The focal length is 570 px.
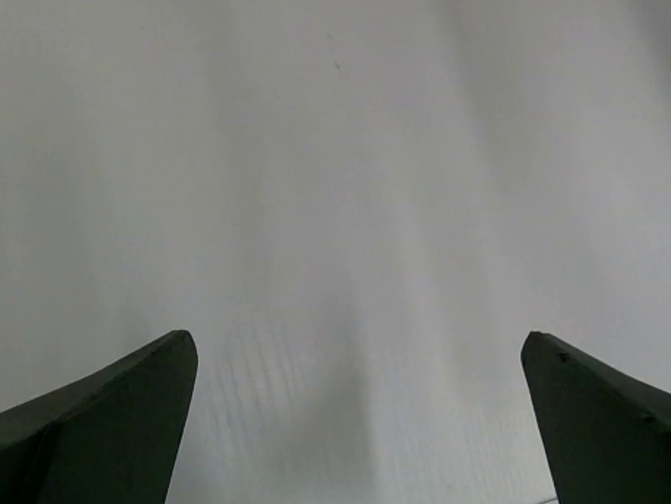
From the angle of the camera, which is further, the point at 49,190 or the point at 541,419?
the point at 49,190

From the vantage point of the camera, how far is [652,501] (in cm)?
8.1

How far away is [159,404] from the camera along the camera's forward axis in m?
0.12

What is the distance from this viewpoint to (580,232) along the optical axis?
0.28 meters

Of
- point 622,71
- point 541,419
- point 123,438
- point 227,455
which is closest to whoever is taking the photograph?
point 123,438

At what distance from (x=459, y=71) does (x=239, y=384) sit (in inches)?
7.34

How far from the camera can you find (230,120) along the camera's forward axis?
24.5cm

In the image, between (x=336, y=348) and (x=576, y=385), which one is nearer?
(x=576, y=385)

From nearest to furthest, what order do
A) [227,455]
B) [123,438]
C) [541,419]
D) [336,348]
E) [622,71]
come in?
[123,438]
[541,419]
[227,455]
[336,348]
[622,71]

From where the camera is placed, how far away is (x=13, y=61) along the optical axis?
0.23 m

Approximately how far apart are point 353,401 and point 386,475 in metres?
0.03

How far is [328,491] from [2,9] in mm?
227

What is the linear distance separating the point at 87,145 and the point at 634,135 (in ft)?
0.91

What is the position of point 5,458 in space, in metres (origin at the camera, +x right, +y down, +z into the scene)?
(-0.042, 0.027, 0.073)

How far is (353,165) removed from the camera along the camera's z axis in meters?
0.26

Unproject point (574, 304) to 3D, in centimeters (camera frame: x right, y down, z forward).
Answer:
(11.7, 2.6, 26.8)

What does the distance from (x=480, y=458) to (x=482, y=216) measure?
4.35 inches

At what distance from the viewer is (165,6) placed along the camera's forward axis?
0.824 ft

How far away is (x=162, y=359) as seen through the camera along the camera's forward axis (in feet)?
0.42

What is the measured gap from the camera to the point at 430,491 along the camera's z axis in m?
0.22

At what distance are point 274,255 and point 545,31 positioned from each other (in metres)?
0.20

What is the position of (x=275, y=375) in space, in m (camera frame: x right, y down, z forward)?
(-0.023, 0.049, 0.221)

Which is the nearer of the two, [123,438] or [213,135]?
[123,438]
